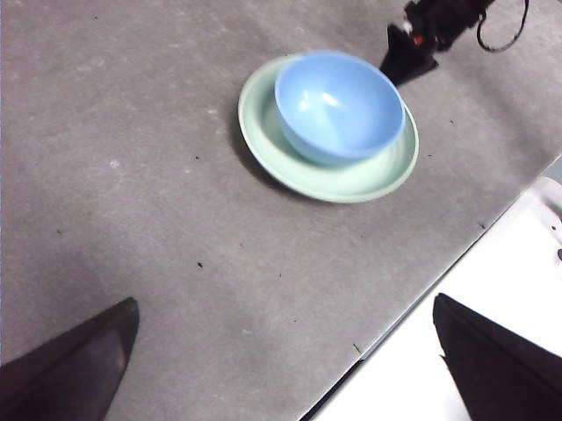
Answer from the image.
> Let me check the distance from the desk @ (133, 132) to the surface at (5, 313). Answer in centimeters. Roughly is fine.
20 cm
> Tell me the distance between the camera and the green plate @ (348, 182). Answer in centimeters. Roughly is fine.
44 cm
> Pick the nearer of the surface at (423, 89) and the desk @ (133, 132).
the desk @ (133, 132)
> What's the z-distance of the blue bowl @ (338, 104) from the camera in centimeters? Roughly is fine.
48 cm
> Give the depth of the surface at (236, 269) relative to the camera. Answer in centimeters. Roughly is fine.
37 cm
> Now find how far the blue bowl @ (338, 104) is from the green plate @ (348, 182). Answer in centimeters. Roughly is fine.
10 cm
